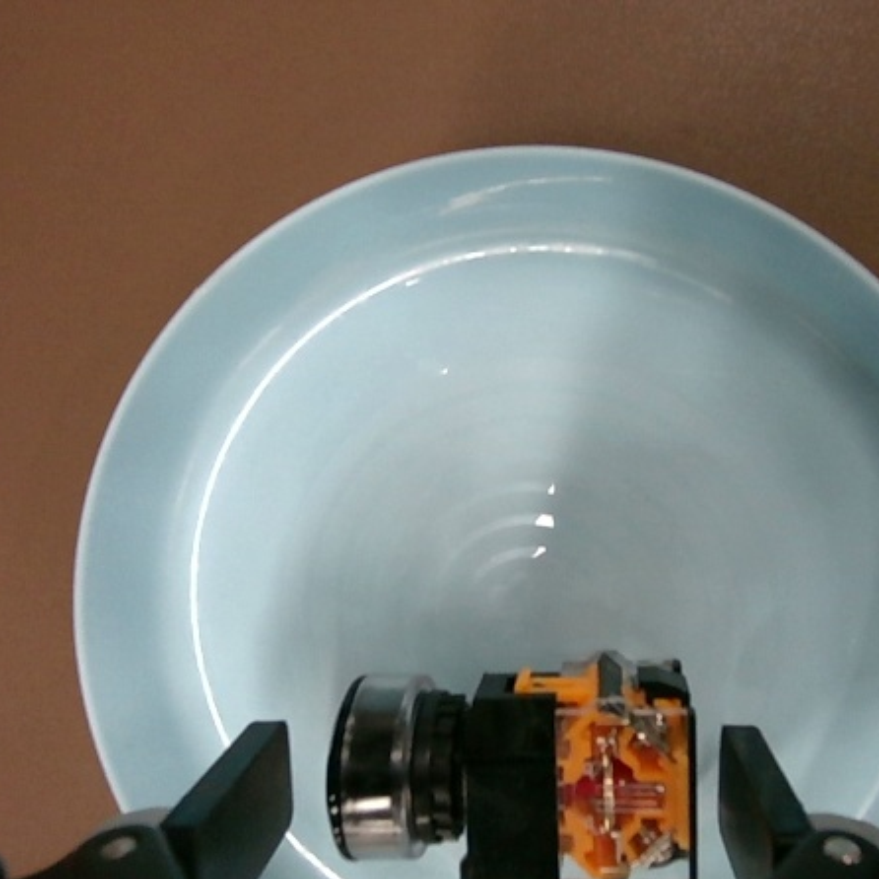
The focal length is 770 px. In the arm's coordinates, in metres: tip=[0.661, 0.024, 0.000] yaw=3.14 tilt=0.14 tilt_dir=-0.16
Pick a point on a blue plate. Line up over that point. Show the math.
Blue plate: at (310, 395)
Where the gripper would land: (504, 770)
Error right in the picture: about -0.038 m
Error up in the picture: about 0.081 m
Picture right, in the arm's axes = (cos(yaw), sin(yaw)) = (cos(3.14), sin(3.14)) = (-1.000, 0.002)
Picture up, in the arm's axes = (-sin(yaw), cos(yaw)) = (-0.002, -1.000)
Move = error right * picture right + error up * picture up = -0.038 * (-1.000, 0.002) + 0.081 * (-0.002, -1.000) = (0.038, -0.081) m
New position = tip + move = (0.661, 0.024) + (0.038, -0.081) = (0.699, -0.057) m
Length of the move = sqrt(0.038^2 + (-0.081)^2) = 0.089 m
Lined up already (within 0.02 m)? 0.089 >= 0.02, so no
